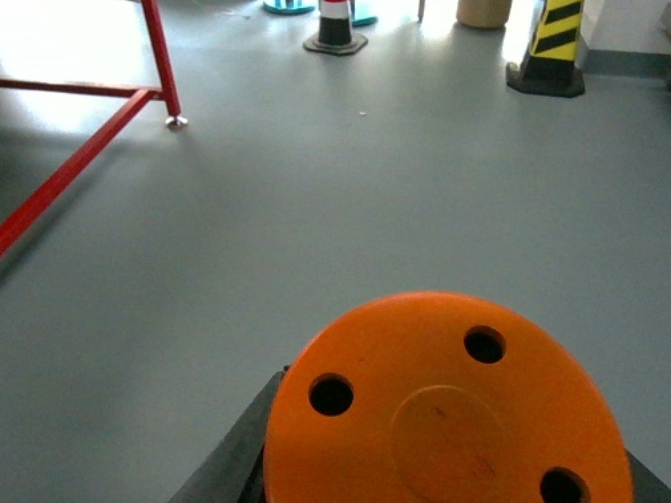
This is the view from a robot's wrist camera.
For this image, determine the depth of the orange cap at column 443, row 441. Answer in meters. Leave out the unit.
0.07
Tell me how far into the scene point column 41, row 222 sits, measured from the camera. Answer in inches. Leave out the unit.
66
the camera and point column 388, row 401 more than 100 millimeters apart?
No.
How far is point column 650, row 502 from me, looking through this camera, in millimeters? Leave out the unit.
65
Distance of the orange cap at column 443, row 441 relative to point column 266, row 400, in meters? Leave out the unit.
0.02
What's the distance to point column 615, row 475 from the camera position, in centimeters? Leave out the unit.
6
